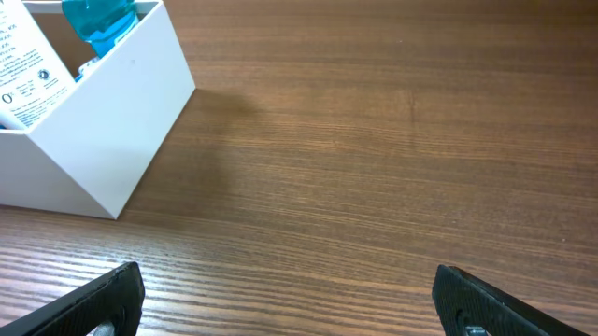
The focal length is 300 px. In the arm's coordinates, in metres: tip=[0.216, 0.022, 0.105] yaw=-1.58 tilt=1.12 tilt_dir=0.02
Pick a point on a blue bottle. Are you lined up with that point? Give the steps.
Blue bottle: pixel (103, 19)
Spot straight below the gripper: below the image
Error right in the image ~ -0.159 m
Error up in the image ~ 0.212 m
Image right, in the arm's axes = (cos(yaw), sin(yaw)) = (cos(-1.58), sin(-1.58)) = (-0.009, -1.000)
Image up, in the arm's axes = (-sin(yaw), cos(yaw)) = (1.000, -0.009)
Move = error right * image right + error up * image up = -0.159 * (-0.009, -1.000) + 0.212 * (1.000, -0.009) = (0.213, 0.157) m
Target = tip + move = (0.216, 0.022) + (0.213, 0.157) = (0.429, 0.179) m
Length of the move = sqrt(0.213**2 + 0.157**2) = 0.265 m
Lined up (within 0.02 m)? 0.265 >= 0.02, so no
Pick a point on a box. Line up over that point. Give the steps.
Box: pixel (76, 160)
Spot straight below the gripper: below the image
Error right in the image ~ -0.159 m
Error up in the image ~ 0.103 m
Image right, in the arm's axes = (cos(yaw), sin(yaw)) = (cos(-1.58), sin(-1.58)) = (-0.009, -1.000)
Image up, in the arm's axes = (-sin(yaw), cos(yaw)) = (1.000, -0.009)
Move = error right * image right + error up * image up = -0.159 * (-0.009, -1.000) + 0.103 * (1.000, -0.009) = (0.104, 0.158) m
Target = tip + move = (0.216, 0.022) + (0.104, 0.158) = (0.320, 0.180) m
Length of the move = sqrt(0.104**2 + 0.158**2) = 0.189 m
Lined up before moving (within 0.02 m)? 0.189 >= 0.02, so no
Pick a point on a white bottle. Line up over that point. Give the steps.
White bottle: pixel (35, 78)
Spot straight below the gripper: below the image
Error right in the image ~ -0.175 m
Error up in the image ~ 0.137 m
Image right, in the arm's axes = (cos(yaw), sin(yaw)) = (cos(-1.58), sin(-1.58)) = (-0.009, -1.000)
Image up, in the arm's axes = (-sin(yaw), cos(yaw)) = (1.000, -0.009)
Move = error right * image right + error up * image up = -0.175 * (-0.009, -1.000) + 0.137 * (1.000, -0.009) = (0.139, 0.174) m
Target = tip + move = (0.216, 0.022) + (0.139, 0.174) = (0.355, 0.196) m
Length of the move = sqrt(0.139**2 + 0.174**2) = 0.223 m
Lined up before moving (within 0.02 m)? 0.223 >= 0.02, so no
